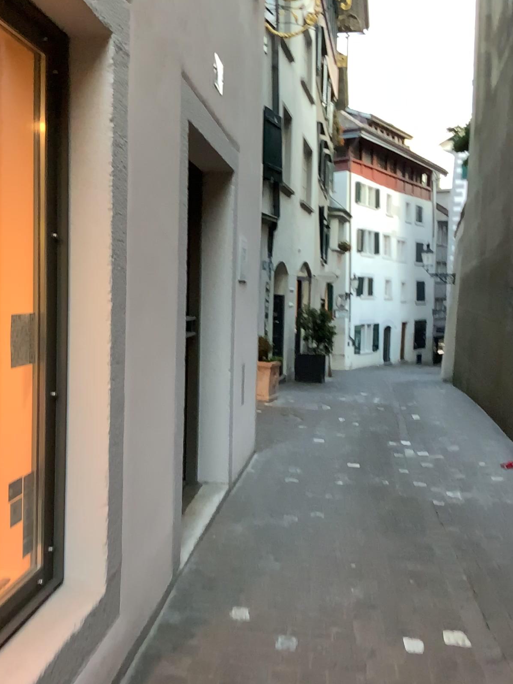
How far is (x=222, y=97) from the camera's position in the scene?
3.94 meters

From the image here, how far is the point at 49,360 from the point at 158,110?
103 cm

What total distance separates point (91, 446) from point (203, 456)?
2.39 metres

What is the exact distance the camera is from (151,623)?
8.61ft

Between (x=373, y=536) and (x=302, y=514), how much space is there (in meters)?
0.49

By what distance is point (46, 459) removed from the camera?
2.18 m

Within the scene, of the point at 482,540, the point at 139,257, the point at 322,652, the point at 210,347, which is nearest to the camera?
the point at 139,257

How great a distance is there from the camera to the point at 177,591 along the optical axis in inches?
117

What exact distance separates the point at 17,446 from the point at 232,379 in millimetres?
2701

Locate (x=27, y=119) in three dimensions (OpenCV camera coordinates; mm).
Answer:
(-696, -674, 2065)

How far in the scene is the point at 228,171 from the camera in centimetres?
442

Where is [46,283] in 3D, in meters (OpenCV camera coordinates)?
(-0.64, -0.18, 2.10)

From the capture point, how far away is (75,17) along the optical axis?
1.90 meters

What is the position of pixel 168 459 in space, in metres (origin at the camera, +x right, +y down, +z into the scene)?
(-0.33, 0.44, 2.56)

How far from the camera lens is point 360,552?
3550 mm

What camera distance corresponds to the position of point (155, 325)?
2.46 m

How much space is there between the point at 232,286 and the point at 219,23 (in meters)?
1.66

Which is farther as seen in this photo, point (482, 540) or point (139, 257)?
point (482, 540)

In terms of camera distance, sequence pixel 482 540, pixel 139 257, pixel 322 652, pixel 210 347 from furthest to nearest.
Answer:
1. pixel 210 347
2. pixel 482 540
3. pixel 322 652
4. pixel 139 257

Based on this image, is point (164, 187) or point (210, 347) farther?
point (210, 347)

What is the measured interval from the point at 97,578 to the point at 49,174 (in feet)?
4.13

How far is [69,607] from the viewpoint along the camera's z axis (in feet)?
6.56
